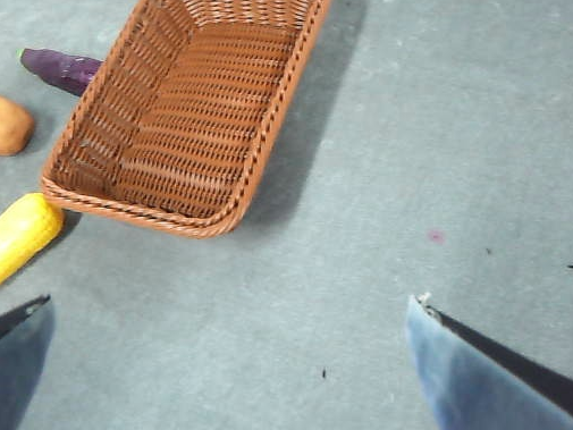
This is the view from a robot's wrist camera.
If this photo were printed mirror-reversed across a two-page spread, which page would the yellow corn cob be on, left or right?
right
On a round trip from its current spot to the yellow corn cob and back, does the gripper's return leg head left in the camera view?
no
